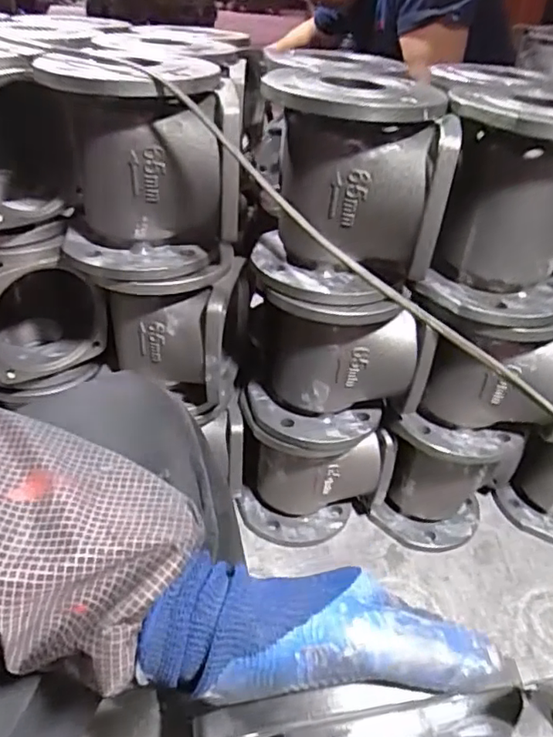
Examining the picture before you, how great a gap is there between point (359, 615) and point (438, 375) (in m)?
0.476

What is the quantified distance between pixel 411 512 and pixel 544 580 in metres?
0.202

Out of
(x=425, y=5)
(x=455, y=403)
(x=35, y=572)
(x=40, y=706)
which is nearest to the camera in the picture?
(x=35, y=572)

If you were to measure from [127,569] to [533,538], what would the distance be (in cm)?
77.7

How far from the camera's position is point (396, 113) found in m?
0.494

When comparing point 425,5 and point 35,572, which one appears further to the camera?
point 425,5

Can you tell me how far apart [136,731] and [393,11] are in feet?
4.180

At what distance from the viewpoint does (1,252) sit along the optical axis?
25.70 inches

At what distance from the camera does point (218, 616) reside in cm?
24.2

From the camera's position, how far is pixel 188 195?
0.578 m

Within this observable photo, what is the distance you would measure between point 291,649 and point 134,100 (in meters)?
0.473

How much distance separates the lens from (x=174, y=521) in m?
0.252

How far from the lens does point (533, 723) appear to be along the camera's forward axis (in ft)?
0.871

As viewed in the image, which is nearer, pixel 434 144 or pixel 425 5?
pixel 434 144

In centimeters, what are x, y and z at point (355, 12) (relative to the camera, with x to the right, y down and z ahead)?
(17.1, -76.9, 123.1)

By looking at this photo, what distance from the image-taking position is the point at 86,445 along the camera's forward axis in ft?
0.945

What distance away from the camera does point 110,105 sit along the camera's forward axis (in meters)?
0.528

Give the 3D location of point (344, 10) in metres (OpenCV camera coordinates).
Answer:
(0.146, -0.767, 1.220)

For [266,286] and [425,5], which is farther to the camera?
[425,5]

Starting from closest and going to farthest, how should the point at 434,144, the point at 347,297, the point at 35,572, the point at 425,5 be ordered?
1. the point at 35,572
2. the point at 434,144
3. the point at 347,297
4. the point at 425,5

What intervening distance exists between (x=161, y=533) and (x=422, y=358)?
18.24 inches

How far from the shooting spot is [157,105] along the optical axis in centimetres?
52.1

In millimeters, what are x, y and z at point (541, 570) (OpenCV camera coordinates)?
(379, 288, 813)
